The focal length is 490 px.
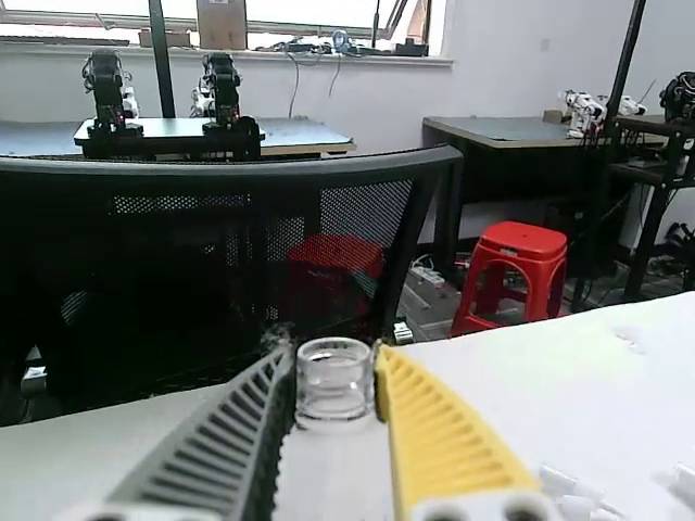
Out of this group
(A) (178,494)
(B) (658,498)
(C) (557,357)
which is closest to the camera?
(A) (178,494)

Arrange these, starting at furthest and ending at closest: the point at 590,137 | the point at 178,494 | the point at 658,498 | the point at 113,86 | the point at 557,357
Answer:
the point at 590,137 > the point at 113,86 > the point at 557,357 > the point at 658,498 > the point at 178,494

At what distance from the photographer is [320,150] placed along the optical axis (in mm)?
1418

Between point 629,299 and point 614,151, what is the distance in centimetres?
50.4

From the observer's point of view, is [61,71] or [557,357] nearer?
[557,357]

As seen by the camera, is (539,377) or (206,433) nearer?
(206,433)

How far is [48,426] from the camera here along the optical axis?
1.131 feet

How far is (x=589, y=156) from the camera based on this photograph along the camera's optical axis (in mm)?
2097

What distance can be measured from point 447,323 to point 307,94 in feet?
3.636

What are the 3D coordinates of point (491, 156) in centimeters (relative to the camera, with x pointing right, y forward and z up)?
(62.6, 198.8, 39.6)

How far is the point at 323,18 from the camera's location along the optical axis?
6.828 feet

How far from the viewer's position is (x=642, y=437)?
1.206 ft

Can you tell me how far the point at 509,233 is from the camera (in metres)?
1.488

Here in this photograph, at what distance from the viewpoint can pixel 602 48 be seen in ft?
7.482

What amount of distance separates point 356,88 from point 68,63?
1.121m

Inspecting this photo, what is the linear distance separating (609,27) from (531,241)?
4.752ft

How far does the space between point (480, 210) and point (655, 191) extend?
70.3cm

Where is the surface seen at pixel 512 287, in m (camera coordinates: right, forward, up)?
(0.559, 1.568, -0.100)

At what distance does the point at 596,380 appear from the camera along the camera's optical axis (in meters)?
0.421

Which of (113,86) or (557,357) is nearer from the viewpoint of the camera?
(557,357)

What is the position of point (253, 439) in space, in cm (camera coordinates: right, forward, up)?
(-1.5, 9.3, -3.4)

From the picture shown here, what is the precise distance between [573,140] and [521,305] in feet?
1.982

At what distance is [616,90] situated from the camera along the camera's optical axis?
163.2cm
